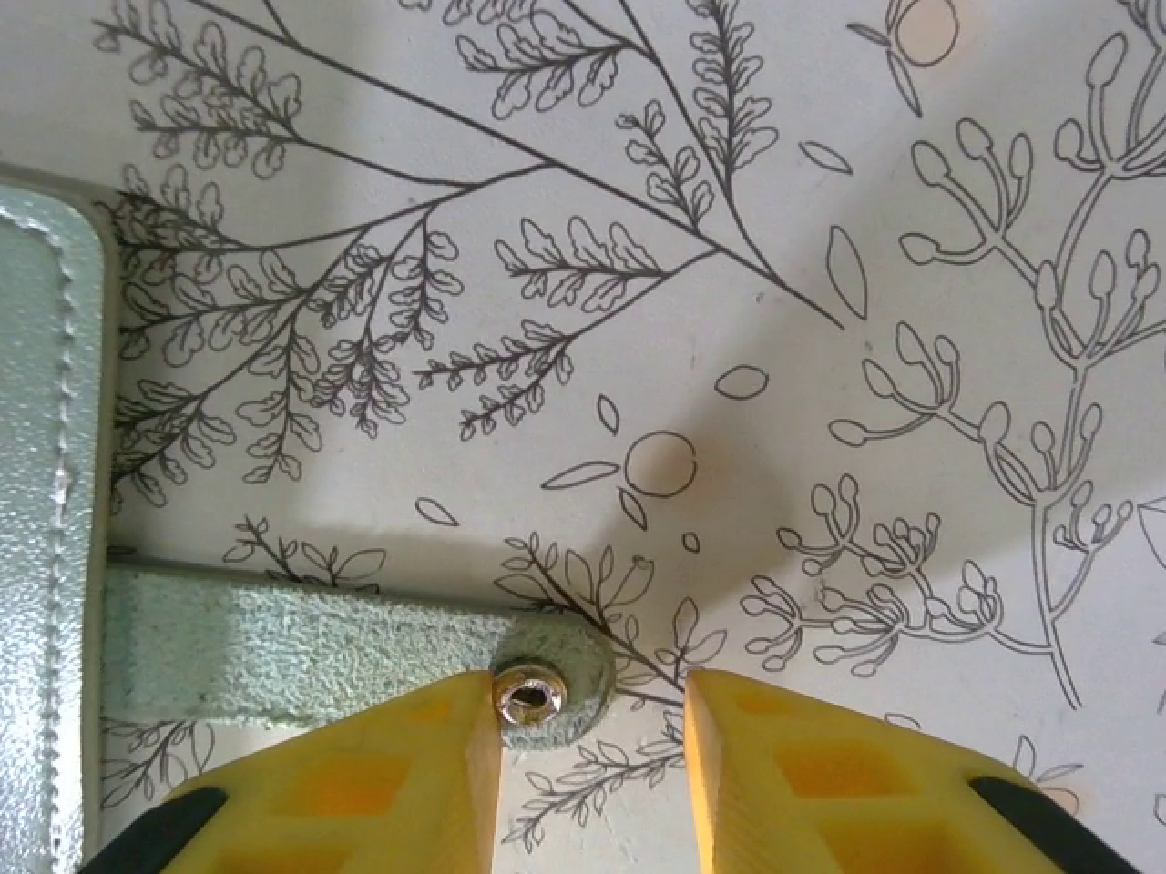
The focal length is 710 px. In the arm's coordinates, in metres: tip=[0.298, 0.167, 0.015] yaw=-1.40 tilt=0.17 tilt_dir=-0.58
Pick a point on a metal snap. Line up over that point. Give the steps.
Metal snap: pixel (529, 692)
Going straight down, the gripper lands at: (596, 701)
Gap right in the picture ≈ -0.009 m
Gap up in the picture ≈ 0.003 m
Picture right, in the arm's axes = (cos(yaw), sin(yaw)) = (cos(-1.40), sin(-1.40)) = (0.170, -0.985)
Picture up, in the arm's axes = (-sin(yaw), cos(yaw)) = (0.985, 0.170)
Move = gap right × picture right + gap up × picture up = -0.009 × (0.170, -0.985) + 0.003 × (0.985, 0.170) = (0.001, 0.009) m
Goal = tip + move = (0.298, 0.167) + (0.001, 0.009) = (0.299, 0.176) m
Length of the move = √(0.001² + 0.009²) = 0.009 m
Lined up before the move (within 0.02 m)? 0.009 < 0.02, so yes
